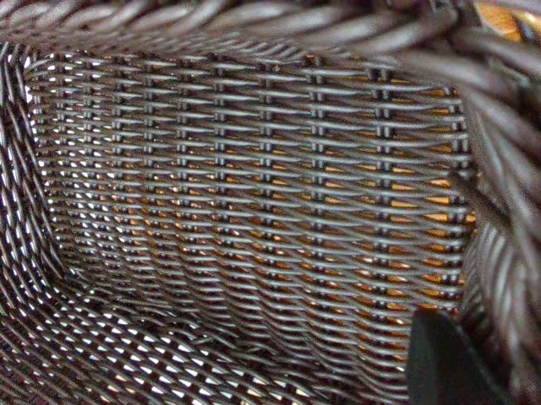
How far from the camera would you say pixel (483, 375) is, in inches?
3.7
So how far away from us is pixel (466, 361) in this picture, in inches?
3.8
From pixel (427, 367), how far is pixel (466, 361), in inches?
0.3
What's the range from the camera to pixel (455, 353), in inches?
4.0
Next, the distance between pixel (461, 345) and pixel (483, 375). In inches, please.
0.4
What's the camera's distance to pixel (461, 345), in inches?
4.1
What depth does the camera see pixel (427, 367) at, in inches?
4.1
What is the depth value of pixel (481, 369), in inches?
3.7
